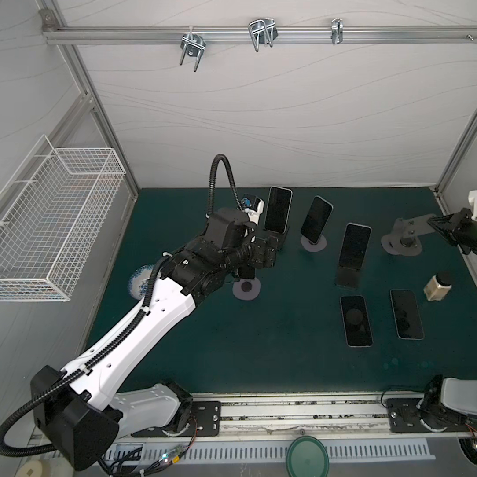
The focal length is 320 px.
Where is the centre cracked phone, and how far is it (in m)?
(353, 307), 0.939 m
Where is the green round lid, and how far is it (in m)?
(307, 456), 0.619 m
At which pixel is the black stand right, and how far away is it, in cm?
(343, 279), 101.1 cm
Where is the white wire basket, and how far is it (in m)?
(36, 242), 0.695 m
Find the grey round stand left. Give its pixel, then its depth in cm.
(245, 288), 97.8 cm
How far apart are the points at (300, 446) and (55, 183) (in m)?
0.801
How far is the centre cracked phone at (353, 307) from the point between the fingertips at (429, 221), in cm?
32.8
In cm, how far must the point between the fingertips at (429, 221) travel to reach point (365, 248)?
20.0
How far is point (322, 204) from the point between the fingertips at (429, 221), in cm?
30.2
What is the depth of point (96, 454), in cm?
42.6
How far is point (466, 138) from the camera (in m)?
1.084
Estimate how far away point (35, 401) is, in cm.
37.4
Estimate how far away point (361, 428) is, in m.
0.744
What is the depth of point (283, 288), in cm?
97.3
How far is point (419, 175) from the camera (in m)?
1.232
